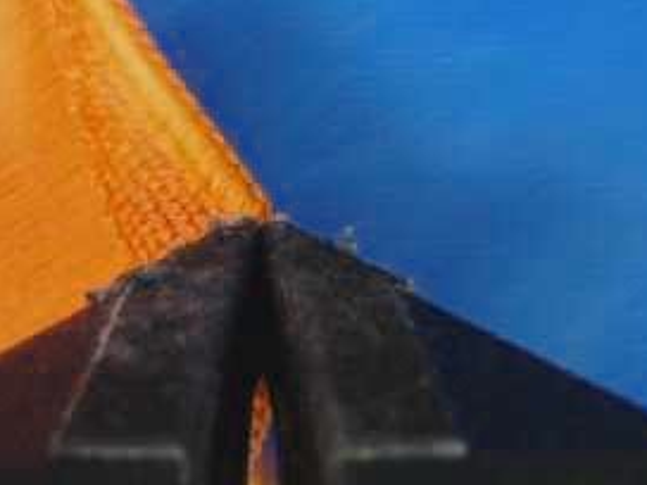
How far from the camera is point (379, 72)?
215mm

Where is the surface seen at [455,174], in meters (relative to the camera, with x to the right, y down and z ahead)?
(0.018, -0.009, 0.212)

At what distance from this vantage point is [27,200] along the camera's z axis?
7.87 inches

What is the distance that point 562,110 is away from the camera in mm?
213

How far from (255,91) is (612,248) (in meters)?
0.053

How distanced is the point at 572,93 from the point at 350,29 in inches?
1.25

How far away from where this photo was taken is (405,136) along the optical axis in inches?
8.38

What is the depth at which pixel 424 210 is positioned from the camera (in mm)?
211

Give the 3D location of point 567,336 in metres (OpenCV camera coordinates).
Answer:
(0.032, 0.012, 0.208)

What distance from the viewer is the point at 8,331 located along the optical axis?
0.199 meters

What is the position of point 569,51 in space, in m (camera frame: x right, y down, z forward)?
(0.034, -0.026, 0.215)

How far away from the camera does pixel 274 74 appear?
215mm

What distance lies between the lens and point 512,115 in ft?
0.699

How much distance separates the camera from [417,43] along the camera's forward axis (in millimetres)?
215

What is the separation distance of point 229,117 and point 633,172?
5.6 cm
